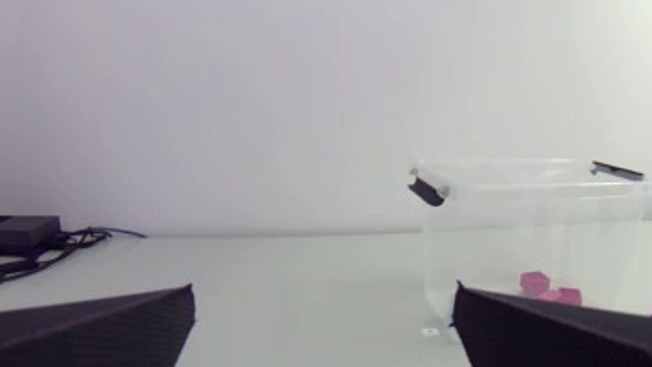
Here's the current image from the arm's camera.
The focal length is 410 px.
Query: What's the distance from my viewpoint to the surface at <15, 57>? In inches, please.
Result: Approximately 27.4 inches
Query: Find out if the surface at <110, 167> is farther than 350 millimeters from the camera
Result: Yes
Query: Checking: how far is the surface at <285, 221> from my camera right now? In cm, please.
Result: Approximately 80.0 centimeters
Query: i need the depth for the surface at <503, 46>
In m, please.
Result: Approximately 0.741 meters
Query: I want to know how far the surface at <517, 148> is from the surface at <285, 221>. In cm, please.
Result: Approximately 49.5 centimeters
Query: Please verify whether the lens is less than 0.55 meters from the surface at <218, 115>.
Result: No
